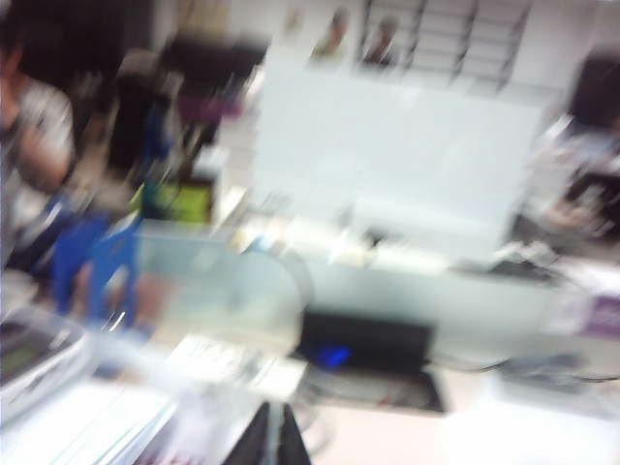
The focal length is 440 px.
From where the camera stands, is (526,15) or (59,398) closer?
(59,398)

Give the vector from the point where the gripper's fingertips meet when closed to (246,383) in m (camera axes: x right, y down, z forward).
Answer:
(-0.091, 0.171, 0.521)

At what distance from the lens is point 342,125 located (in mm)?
857

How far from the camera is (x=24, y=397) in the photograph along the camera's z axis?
0.452m

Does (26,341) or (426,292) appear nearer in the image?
(26,341)

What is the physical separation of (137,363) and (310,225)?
45.2 centimetres

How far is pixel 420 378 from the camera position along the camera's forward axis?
741 mm

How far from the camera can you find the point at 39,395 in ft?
1.547

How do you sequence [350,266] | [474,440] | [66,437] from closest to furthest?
1. [66,437]
2. [474,440]
3. [350,266]

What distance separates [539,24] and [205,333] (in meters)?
4.925

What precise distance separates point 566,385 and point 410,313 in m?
0.291

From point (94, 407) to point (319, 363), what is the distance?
36.1cm

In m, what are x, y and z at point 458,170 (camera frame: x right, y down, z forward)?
(0.266, -0.121, 0.835)

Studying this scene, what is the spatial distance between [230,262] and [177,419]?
0.903 feet

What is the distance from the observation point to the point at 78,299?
0.626m

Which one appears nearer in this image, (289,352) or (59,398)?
(59,398)

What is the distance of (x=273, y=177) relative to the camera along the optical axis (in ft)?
3.037

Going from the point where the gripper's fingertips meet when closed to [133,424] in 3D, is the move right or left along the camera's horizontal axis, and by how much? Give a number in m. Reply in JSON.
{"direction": "left", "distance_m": 0.186}

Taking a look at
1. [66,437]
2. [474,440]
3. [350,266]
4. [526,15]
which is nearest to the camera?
[66,437]

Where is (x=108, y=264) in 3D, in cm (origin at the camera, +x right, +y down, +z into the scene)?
(-30.3, 4.5, 64.0)

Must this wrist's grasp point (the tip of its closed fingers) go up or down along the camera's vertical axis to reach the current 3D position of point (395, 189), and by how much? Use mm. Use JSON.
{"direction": "up", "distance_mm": 126}

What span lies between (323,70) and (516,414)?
26.60 inches

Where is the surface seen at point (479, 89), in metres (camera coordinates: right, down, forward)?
(0.284, -0.255, 0.782)

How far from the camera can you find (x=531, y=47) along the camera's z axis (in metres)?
4.493

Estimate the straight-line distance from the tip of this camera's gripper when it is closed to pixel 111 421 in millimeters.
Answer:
455

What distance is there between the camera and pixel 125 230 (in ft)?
2.194

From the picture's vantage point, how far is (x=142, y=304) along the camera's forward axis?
77.7 cm
